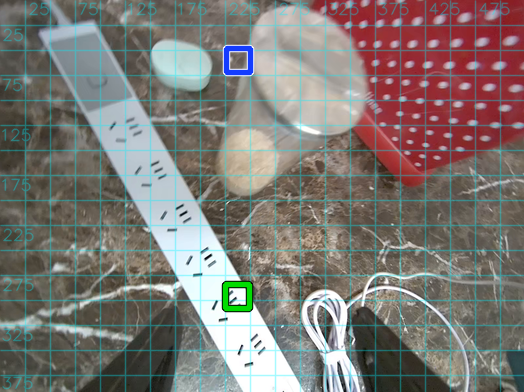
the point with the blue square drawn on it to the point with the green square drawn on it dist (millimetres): 260
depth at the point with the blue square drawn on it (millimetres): 281
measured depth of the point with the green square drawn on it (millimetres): 196
